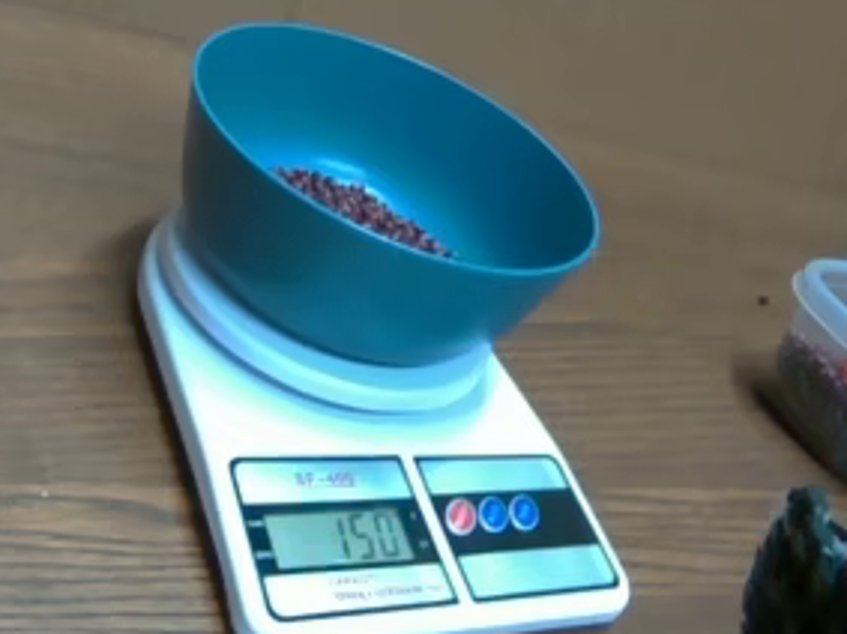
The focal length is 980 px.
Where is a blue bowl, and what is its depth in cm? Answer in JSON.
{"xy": [312, 97], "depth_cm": 44.1}
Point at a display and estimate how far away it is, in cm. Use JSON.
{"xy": [318, 539], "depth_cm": 30.4}
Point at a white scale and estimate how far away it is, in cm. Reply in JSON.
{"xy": [405, 530], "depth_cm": 32.3}
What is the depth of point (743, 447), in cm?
48.5
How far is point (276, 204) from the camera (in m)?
0.309
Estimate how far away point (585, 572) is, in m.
0.341
